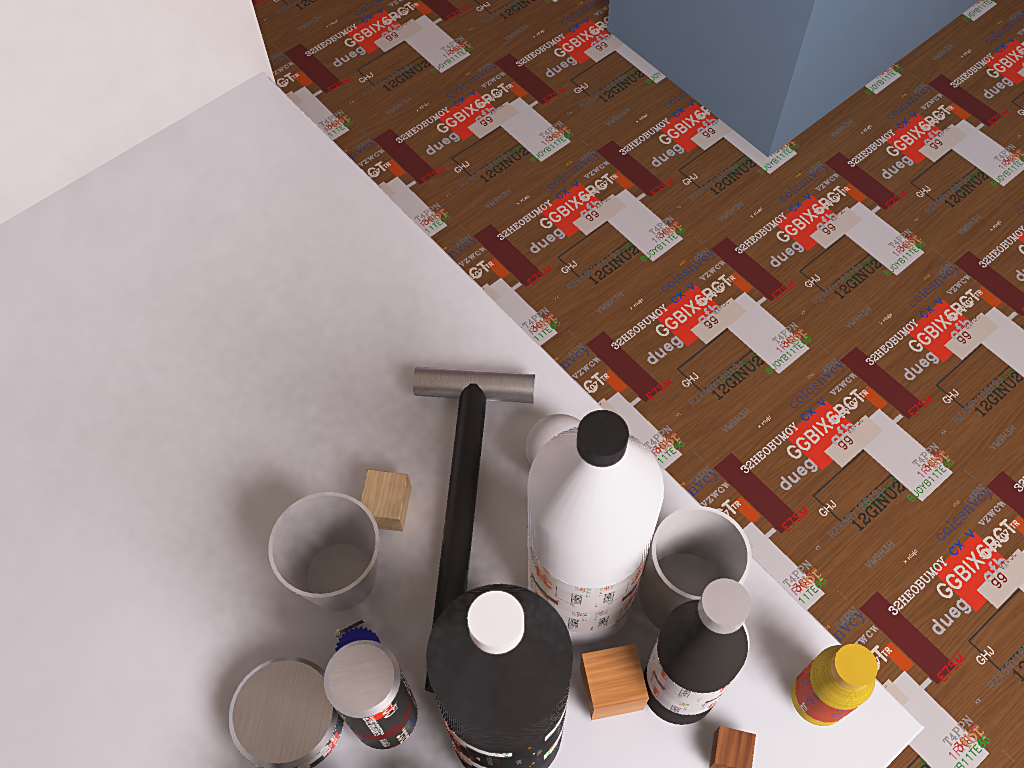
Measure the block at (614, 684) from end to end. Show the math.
Actual size: about 5.0 cm
Endpoints: (607, 649), (620, 714)
Size in the image = sqrt((620 - 607)^2 + (714 - 649)^2) = 66 px
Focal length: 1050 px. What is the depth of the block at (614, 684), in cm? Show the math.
Distance from the camera = focal length * actual size / size in the image = 1050 * 5.0 / 66 = 79.5 cm
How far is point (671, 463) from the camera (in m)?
1.749
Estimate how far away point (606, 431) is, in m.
0.610
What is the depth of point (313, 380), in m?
0.985
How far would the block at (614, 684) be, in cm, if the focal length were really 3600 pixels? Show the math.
Distance from the camera = focal length * actual size / size in the image = 3600 * 5.0 / 66 = 272.7 cm
